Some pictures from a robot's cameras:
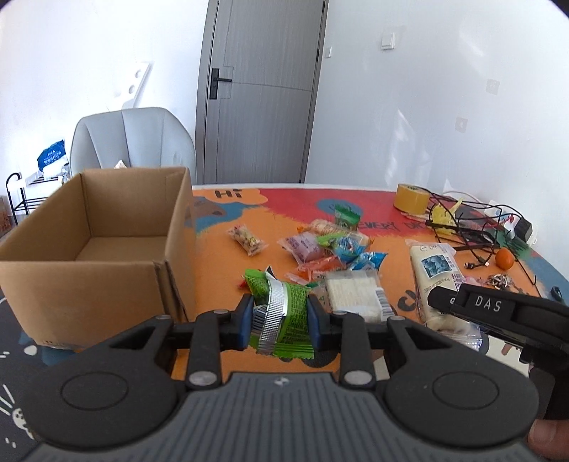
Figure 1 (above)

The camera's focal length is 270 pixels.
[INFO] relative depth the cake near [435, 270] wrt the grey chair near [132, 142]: -0.57 m.
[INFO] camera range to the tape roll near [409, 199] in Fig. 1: 0.51 m.
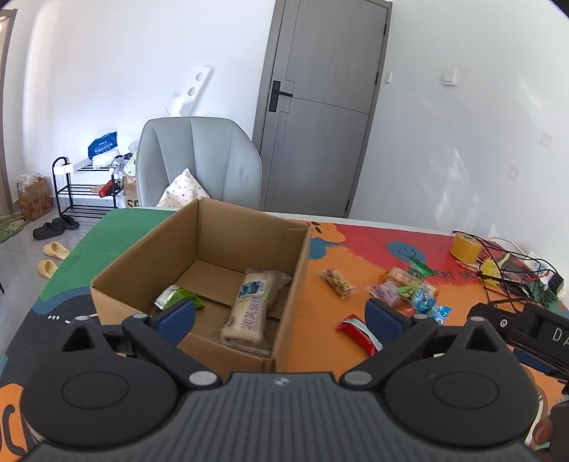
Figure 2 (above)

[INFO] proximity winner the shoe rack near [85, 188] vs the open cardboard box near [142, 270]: The open cardboard box.
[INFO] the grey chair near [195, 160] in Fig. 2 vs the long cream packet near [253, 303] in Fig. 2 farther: The grey chair.
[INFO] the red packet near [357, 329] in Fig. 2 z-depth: 0.28 m.
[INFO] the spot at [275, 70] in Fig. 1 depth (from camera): 1.60 m.
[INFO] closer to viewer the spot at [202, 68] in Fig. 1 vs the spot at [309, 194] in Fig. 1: The spot at [309, 194] in Fig. 1.
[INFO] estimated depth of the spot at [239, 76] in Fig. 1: 1.56 m.
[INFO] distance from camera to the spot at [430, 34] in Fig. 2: 0.98 m.
